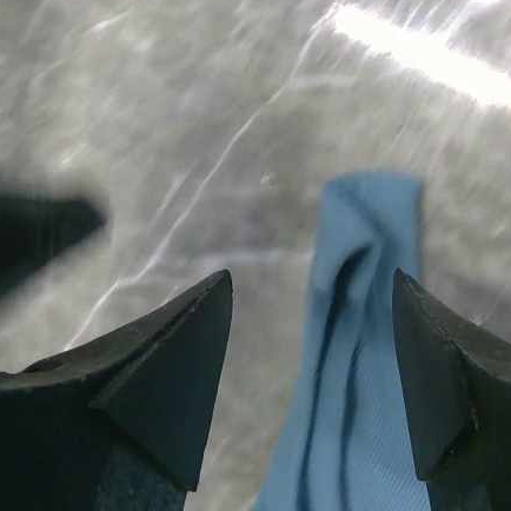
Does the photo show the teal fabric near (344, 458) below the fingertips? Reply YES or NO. YES
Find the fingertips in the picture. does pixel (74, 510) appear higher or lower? lower
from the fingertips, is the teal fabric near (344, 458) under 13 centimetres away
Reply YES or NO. YES
